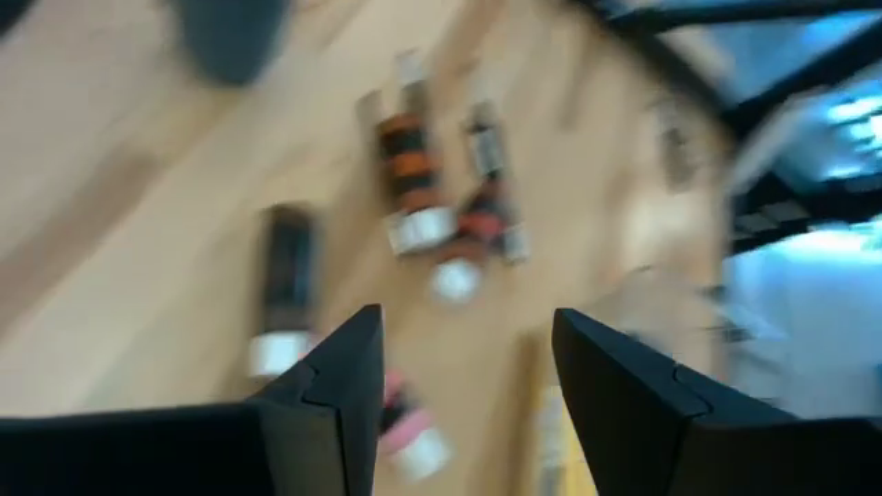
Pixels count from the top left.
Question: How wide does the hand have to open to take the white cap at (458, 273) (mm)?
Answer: 31mm, roughly.

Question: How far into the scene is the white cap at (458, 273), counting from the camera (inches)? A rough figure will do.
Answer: Roughly 12in from the viewpoint.

